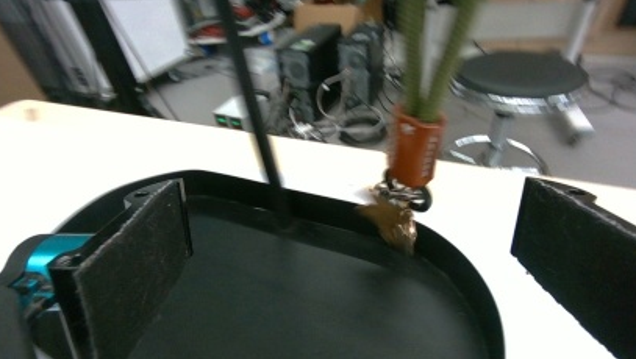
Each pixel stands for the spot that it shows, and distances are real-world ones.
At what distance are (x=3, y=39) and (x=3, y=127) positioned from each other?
55.49 inches

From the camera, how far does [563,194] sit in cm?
7.8

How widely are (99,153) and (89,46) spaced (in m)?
1.048

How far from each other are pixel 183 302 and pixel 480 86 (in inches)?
32.77

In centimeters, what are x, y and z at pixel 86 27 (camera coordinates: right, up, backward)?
(-76.7, 50.5, -110.3)

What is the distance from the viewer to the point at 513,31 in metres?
1.476

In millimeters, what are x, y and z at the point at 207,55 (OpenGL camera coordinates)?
(-859, 960, -2599)

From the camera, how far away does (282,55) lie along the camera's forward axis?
4.909ft

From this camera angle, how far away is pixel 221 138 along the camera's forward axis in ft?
1.242

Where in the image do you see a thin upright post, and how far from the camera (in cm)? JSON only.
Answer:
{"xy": [252, 114], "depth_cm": 18.3}

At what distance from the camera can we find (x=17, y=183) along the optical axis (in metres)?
0.349

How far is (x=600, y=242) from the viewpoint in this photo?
6.9cm

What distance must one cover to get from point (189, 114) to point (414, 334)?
1896 millimetres

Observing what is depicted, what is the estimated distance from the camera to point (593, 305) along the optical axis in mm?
72

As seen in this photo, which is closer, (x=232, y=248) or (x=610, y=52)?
(x=232, y=248)

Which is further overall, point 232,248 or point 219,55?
point 219,55

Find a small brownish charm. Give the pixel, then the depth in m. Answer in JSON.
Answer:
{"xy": [393, 219], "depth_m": 0.207}

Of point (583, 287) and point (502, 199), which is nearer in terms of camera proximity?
point (583, 287)

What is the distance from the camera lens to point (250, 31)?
2614 millimetres
